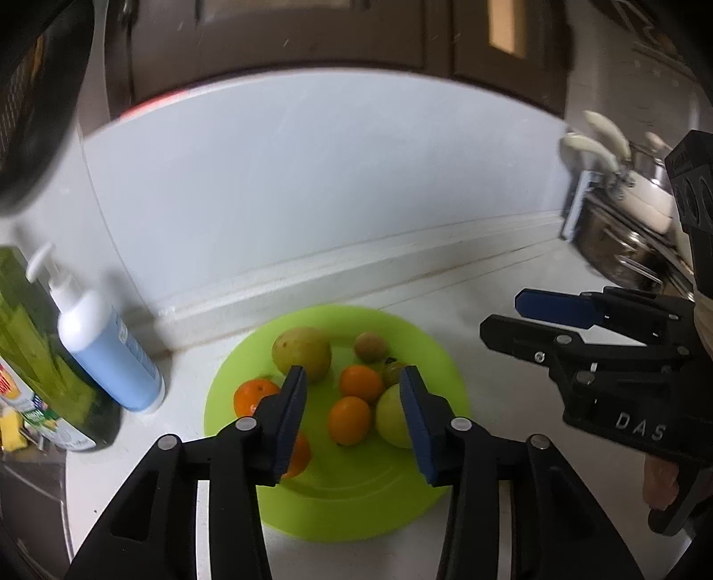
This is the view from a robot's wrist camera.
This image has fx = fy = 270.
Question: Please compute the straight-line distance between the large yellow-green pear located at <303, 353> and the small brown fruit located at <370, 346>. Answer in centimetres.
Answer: 6 centimetres

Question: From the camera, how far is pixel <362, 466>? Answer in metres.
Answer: 0.18 metres

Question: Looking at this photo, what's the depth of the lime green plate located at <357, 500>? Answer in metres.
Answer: 0.16 metres

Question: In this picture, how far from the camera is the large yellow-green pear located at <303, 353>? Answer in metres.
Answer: 0.21 metres

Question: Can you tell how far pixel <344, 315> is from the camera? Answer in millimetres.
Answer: 281 millimetres

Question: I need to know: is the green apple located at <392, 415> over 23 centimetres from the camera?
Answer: No

